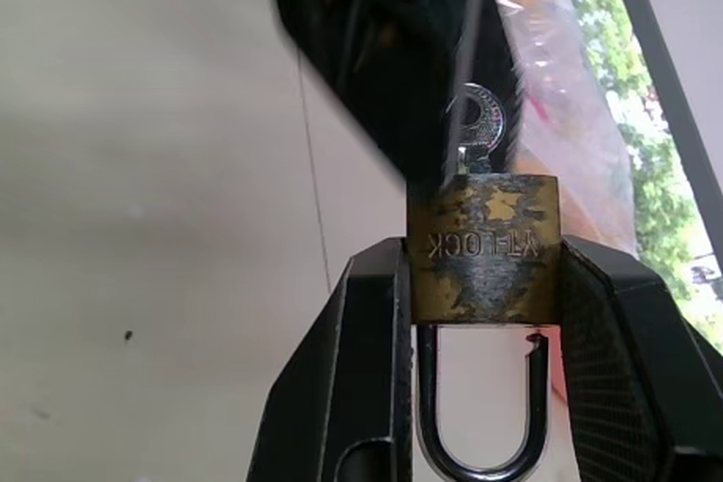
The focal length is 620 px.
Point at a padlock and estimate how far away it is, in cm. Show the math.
Position in the image: (485, 254)
Edge pixels: (408, 249), (559, 249)
Size in the image = 559 − 408 = 151 px
Real size ≈ 2.3 cm
Depth = focal length × real size / size in the image = 620 × 2.3 / 151 = 9.4 cm
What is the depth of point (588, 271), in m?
0.083
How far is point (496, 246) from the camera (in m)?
0.095
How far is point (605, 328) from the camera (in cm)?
7.1
